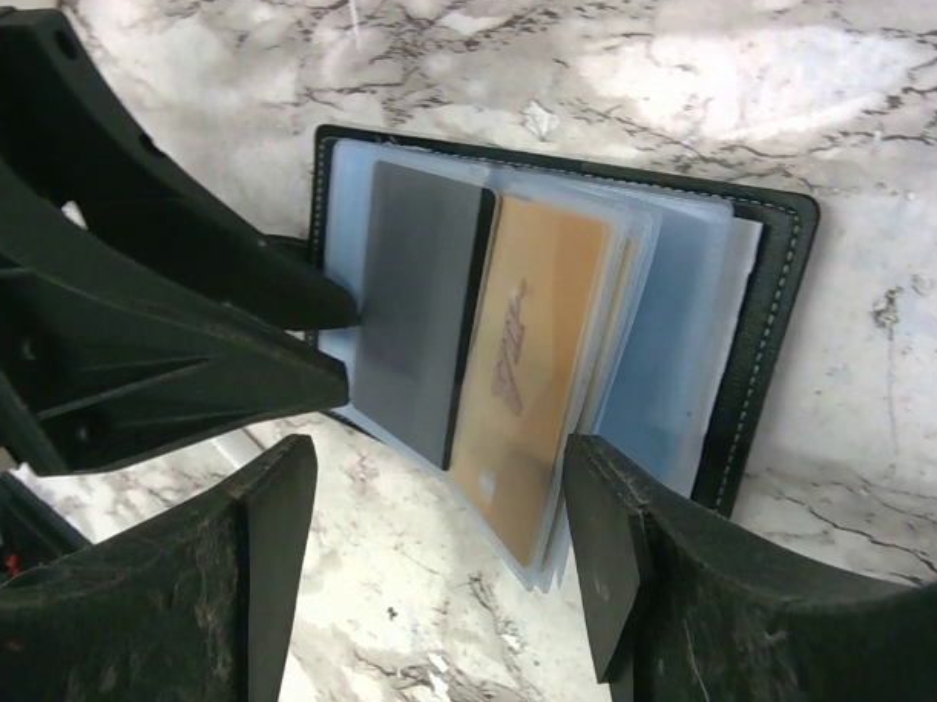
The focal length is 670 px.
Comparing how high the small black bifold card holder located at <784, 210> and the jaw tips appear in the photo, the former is higher.
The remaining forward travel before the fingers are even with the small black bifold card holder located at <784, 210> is 3.9 cm.
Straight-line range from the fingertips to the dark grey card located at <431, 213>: 7.6 cm.
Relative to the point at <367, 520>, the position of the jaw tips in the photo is higher.
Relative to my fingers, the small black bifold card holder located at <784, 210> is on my right.
